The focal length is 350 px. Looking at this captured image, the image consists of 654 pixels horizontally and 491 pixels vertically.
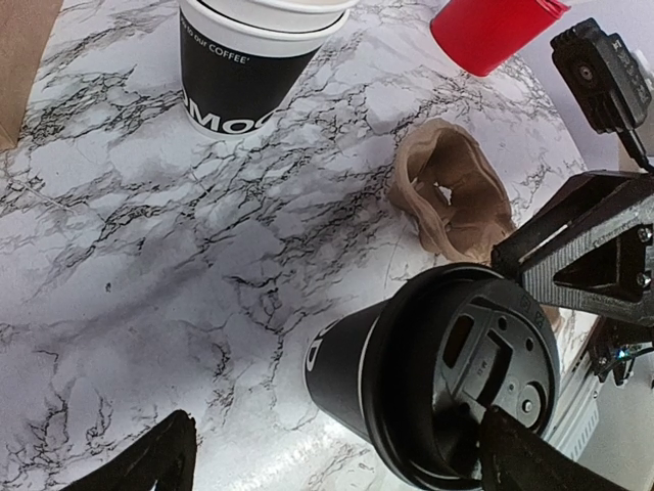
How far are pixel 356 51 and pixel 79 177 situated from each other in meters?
0.26

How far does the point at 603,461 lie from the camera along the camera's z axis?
0.33 meters

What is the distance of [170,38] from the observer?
21.8 cm

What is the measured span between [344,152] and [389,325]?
7.13 inches

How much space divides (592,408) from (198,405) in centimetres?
45.9

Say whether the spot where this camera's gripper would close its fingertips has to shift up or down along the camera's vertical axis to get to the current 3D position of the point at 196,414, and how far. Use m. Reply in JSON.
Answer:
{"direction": "down", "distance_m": 0.038}

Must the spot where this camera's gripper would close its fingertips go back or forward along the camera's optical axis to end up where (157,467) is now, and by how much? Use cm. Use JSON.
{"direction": "back", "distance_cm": 2.4}

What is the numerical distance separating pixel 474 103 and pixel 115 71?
0.36m

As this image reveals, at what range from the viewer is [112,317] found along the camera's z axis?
6.45 inches

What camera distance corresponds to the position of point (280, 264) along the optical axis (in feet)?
0.70

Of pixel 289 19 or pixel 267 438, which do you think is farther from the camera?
pixel 267 438

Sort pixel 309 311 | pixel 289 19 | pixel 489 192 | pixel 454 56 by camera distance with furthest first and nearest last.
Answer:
pixel 454 56 > pixel 489 192 > pixel 309 311 > pixel 289 19

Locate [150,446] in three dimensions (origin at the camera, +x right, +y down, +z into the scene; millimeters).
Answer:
(-46, 49, 69)

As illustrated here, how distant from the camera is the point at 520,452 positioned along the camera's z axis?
0.218ft

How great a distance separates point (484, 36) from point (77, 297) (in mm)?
451

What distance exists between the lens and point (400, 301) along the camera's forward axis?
0.11 meters

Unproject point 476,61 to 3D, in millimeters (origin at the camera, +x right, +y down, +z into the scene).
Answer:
(176, -232, 354)

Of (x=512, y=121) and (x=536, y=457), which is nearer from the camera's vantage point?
(x=536, y=457)

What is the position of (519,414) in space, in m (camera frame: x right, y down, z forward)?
(0.067, 0.059, 0.103)

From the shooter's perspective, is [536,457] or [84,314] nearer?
[536,457]

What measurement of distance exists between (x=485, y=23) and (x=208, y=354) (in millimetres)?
417

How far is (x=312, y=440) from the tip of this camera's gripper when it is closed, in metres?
0.12

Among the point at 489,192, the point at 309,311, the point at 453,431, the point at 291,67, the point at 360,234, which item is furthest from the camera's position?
the point at 489,192

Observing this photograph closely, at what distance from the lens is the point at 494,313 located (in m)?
0.11

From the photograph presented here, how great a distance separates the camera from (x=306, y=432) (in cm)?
19.2

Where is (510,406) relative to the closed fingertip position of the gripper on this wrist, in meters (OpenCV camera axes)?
(0.061, 0.001, 0.009)

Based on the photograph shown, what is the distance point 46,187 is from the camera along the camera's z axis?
160 mm
